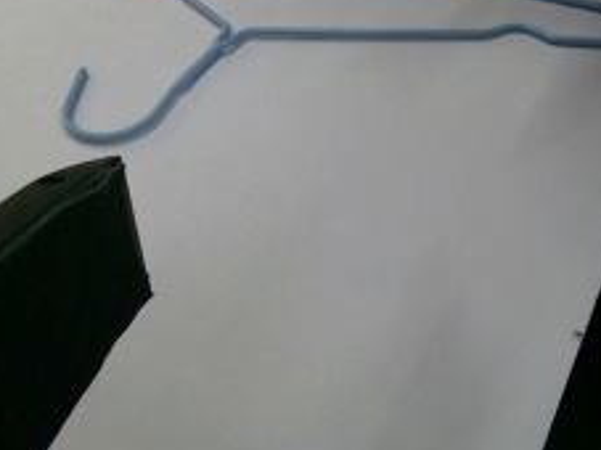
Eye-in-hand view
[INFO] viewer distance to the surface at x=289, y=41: 31 centimetres
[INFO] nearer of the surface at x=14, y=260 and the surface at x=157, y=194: the surface at x=14, y=260
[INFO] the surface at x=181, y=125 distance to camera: 27 centimetres
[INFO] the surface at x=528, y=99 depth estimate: 26 centimetres
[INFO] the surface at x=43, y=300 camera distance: 8 centimetres
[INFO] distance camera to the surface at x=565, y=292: 19 centimetres
